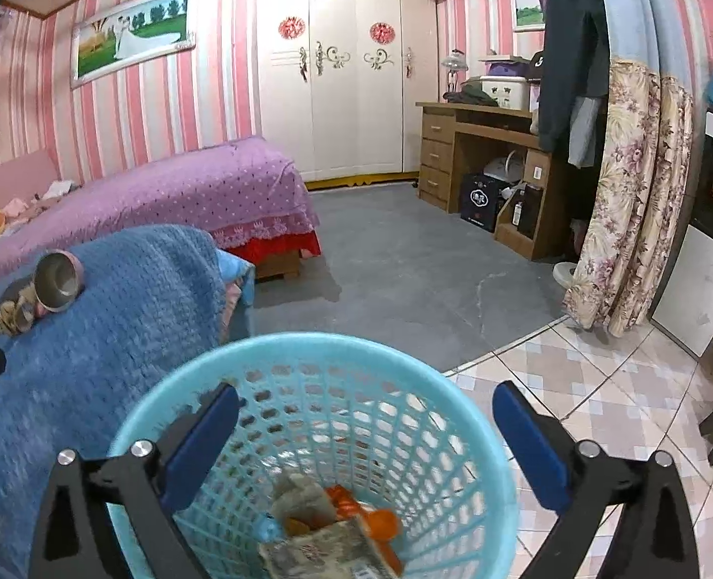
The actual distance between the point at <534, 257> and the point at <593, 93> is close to 88 cm.
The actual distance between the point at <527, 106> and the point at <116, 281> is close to 204 cm.
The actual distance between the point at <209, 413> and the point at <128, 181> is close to 174 cm.
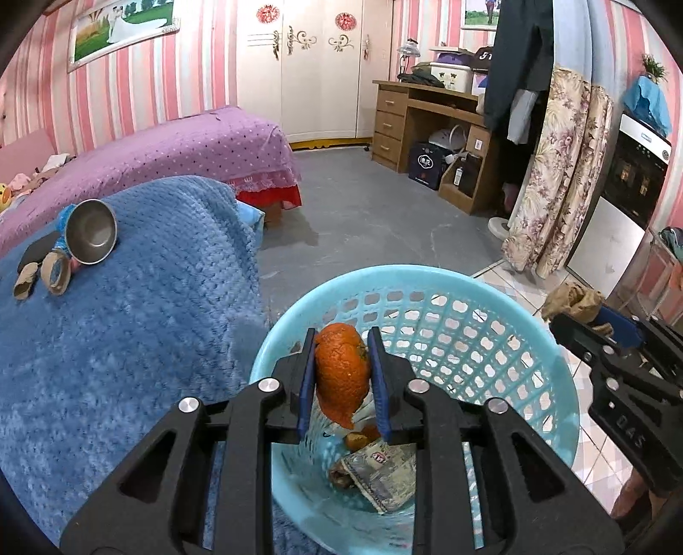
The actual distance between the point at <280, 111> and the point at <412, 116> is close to 117 cm.
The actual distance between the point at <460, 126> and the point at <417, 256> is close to 107 cm.
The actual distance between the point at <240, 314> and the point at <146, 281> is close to 10 cm.
